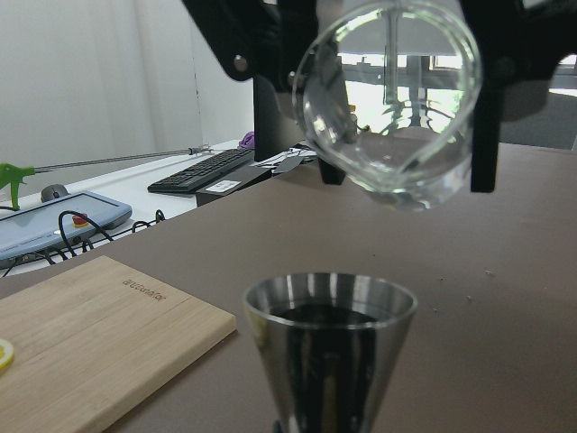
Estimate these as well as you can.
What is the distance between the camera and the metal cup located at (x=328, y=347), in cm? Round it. 10
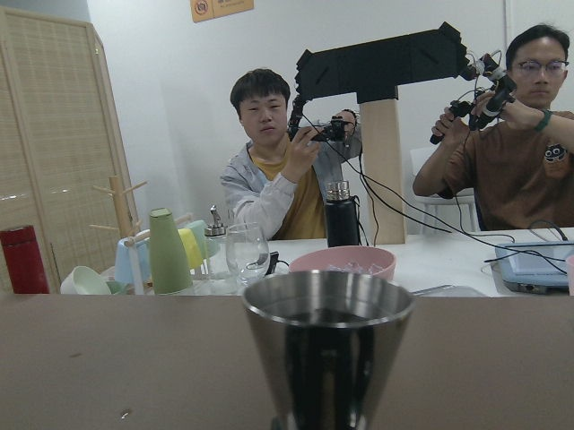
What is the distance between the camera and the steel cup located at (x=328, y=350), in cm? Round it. 20
